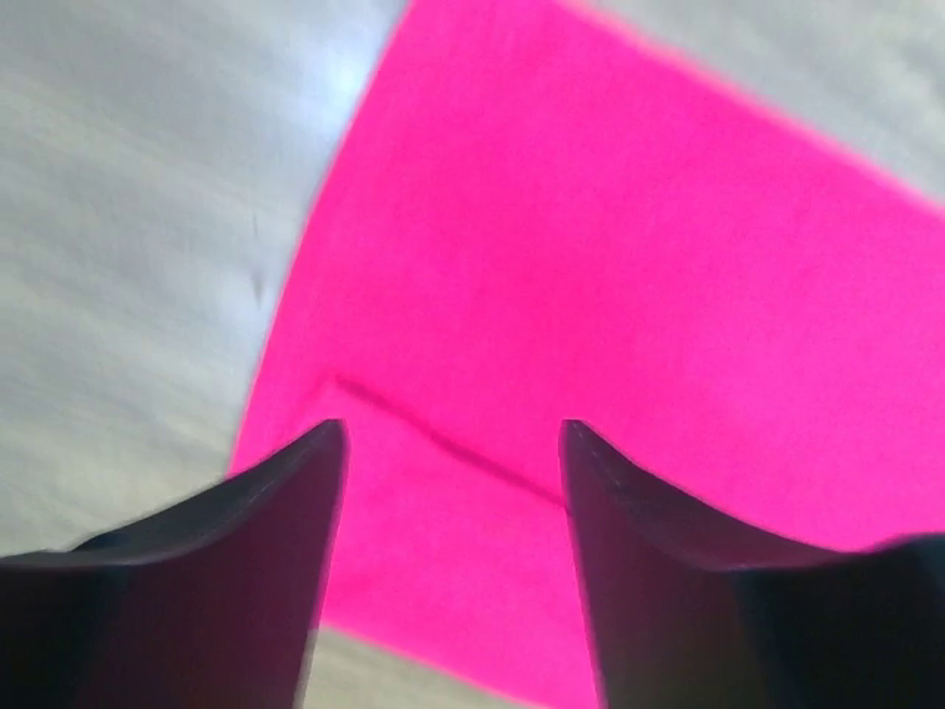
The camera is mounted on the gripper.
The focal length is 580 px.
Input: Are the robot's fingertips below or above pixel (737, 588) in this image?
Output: above
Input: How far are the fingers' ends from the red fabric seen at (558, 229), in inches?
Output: 5.2
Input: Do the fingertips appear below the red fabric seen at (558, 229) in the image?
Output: yes
